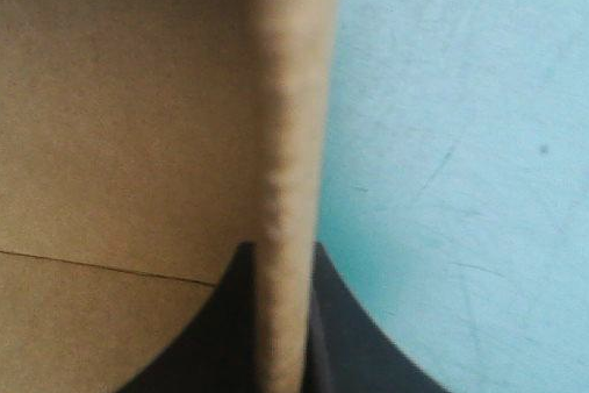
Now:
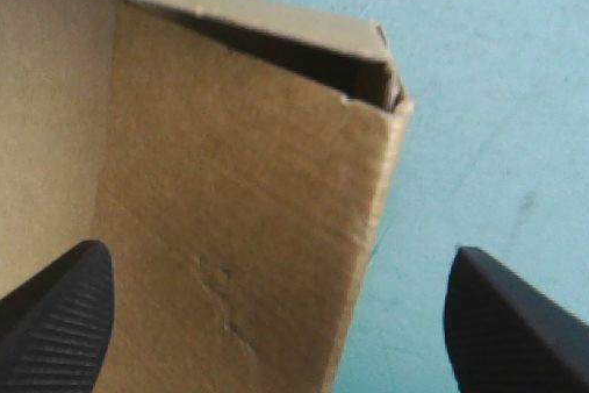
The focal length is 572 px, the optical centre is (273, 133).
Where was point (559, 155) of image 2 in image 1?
out of view
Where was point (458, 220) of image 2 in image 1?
[544, 119]
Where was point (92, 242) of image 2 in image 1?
on the gripper
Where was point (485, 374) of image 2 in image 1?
on the gripper
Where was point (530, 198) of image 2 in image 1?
out of view
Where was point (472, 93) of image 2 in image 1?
out of view
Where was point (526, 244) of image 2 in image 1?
out of view
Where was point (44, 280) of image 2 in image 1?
on the gripper
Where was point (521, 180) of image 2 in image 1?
out of view
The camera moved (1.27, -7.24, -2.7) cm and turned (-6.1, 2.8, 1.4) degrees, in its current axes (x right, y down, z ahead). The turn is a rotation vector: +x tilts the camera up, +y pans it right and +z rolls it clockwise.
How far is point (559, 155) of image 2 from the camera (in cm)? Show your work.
Match in image 1: out of view, so can't triangulate
Depth by eye: about 25.9 cm
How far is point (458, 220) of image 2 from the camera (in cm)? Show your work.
Match in image 1: (544, 119)
Lens distortion: small
With the camera's turn undone = (544, 119) rotated by (6.1, -2.8, -1.4) degrees = (512, 52)
Disparity in y = 52 - 220 = -168 px
Pixels from centre = 52 - 133 = -81 px
Depth = (focal length * move down - pixels from centre * move ahead) / disparity = (572 * (-7.24) - (-81) * (-2.7)) / (-168) = (-4141.28 - 218.7) / (-168) = -4359.98 / (-168) = 26.0 cm
